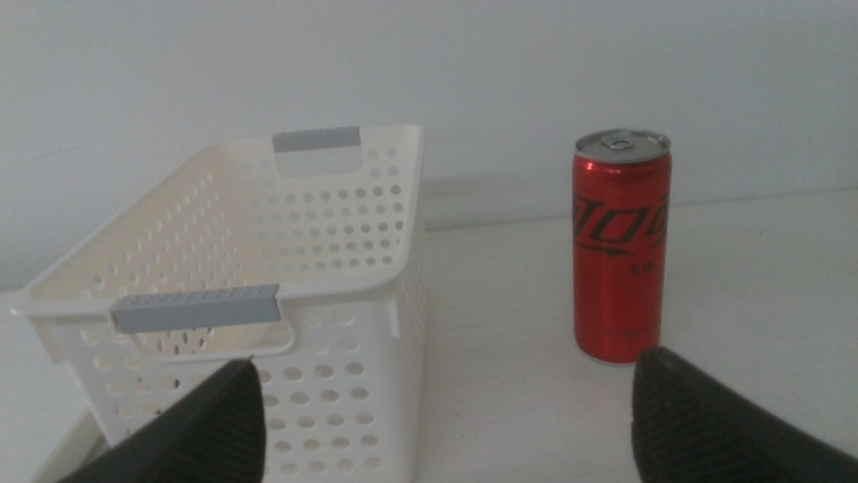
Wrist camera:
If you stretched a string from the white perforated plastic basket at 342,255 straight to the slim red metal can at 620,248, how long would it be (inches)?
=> A straight line from the white perforated plastic basket at 342,255 to the slim red metal can at 620,248 would be 10.4 inches long.
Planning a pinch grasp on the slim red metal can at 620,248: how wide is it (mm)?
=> The slim red metal can at 620,248 measures 53 millimetres across.
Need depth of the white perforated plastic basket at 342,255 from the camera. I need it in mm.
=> The distance from the camera to the white perforated plastic basket at 342,255 is 535 millimetres.
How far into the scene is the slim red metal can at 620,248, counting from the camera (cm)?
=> Seen from the camera, the slim red metal can at 620,248 lies at a depth of 35.2 centimetres.
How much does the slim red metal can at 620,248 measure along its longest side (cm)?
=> The span of the slim red metal can at 620,248 along its longest direction is 14.9 centimetres.
